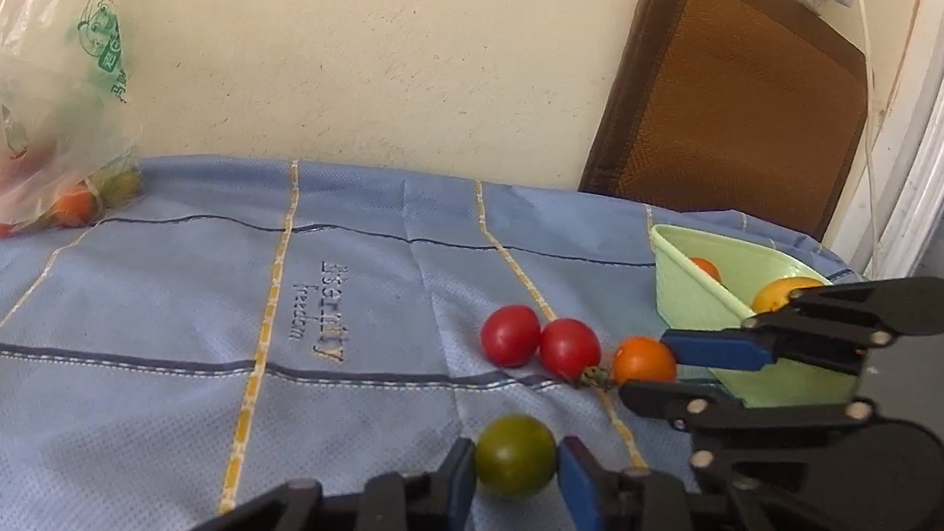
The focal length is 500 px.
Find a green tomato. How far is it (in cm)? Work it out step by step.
Location: (517, 446)
Endpoints: (515, 414), (515, 497)
Size in pixels = 497 - 414 = 83 px
True size ≈ 2.6 cm
Depth = focal length × true size / size in pixels = 500 × 2.6 / 83 = 15.7 cm
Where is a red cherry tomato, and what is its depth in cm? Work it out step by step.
Location: (510, 334)
Endpoints: (510, 305), (510, 367)
Size in pixels = 367 - 305 = 62 px
True size ≈ 2.8 cm
Depth = focal length × true size / size in pixels = 500 × 2.8 / 62 = 22.6 cm
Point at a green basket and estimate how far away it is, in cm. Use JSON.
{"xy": [691, 301], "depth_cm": 28.5}
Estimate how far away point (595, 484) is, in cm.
11.1
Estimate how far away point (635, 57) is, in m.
0.379
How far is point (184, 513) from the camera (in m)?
0.120
